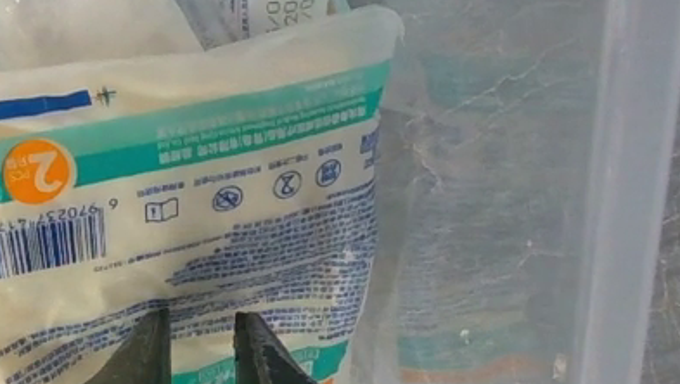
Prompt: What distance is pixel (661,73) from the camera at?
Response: Approx. 0.216 m.

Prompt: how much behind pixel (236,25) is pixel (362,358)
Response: Approx. 0.081 m.

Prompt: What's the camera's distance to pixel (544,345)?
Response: Approx. 0.236 m.

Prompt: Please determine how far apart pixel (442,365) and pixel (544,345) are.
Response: Approx. 0.031 m.

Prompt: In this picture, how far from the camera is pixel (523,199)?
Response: Approx. 0.219 m.

